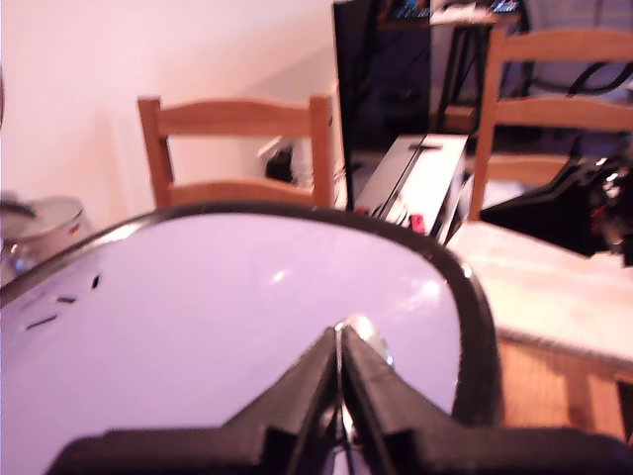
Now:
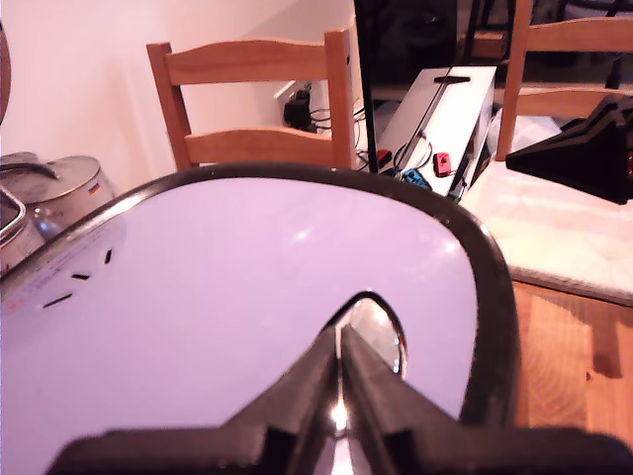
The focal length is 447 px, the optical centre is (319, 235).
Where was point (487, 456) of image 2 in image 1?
on the gripper
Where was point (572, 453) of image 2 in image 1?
on the gripper
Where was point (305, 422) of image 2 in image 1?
on the gripper
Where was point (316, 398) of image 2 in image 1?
on the gripper
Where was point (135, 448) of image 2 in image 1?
on the gripper
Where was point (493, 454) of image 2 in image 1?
on the gripper
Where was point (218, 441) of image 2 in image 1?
on the gripper
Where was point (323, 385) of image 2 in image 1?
on the gripper
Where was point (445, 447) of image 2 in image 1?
on the gripper
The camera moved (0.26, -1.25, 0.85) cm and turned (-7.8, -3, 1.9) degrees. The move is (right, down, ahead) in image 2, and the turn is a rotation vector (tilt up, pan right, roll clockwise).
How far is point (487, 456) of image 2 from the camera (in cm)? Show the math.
Match in image 1: it moves with the camera, so can't triangulate
Depth by eye ≈ 5.2 cm
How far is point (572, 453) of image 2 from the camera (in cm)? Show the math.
Match in image 1: it moves with the camera, so can't triangulate
Depth by eye ≈ 5.2 cm
